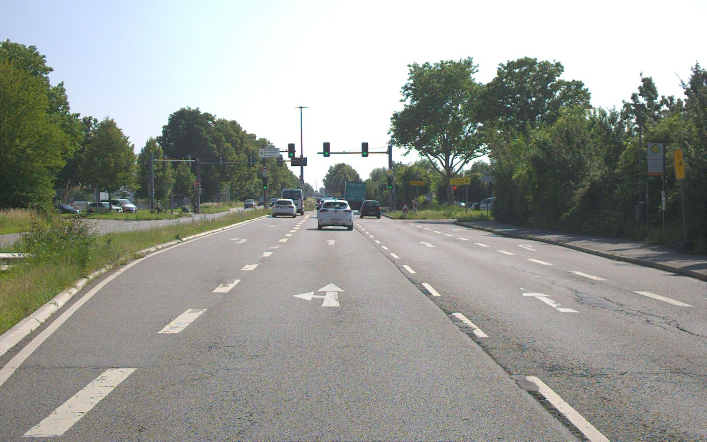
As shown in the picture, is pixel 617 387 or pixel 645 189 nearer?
pixel 617 387

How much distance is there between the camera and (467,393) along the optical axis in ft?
33.5

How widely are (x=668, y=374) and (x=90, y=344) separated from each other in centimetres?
602

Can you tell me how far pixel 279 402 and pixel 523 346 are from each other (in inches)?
176

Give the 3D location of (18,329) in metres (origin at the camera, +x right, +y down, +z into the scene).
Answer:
(-3.80, 1.28, 14.44)

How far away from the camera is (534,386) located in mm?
10684

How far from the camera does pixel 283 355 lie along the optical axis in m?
12.5

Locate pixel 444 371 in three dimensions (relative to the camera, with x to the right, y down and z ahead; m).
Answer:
(0.85, 1.41, 11.52)

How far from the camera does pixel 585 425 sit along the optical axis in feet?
28.9

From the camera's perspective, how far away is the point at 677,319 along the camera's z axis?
17.1 metres

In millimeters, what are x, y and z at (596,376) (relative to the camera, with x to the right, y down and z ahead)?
(2207, 1430, 11354)

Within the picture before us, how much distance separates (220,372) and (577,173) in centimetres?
5076

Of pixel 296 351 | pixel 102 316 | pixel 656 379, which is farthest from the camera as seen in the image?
pixel 102 316

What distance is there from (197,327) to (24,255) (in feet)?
22.9

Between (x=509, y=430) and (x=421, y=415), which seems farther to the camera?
(x=421, y=415)

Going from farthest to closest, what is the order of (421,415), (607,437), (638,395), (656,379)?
(656,379) → (638,395) → (421,415) → (607,437)

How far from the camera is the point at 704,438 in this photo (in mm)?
8496

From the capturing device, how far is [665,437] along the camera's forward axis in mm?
8514

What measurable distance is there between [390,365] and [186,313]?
5487mm

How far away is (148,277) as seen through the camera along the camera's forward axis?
23.2 meters

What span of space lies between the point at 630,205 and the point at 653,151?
223cm

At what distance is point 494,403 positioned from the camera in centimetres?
969

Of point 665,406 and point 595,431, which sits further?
point 665,406
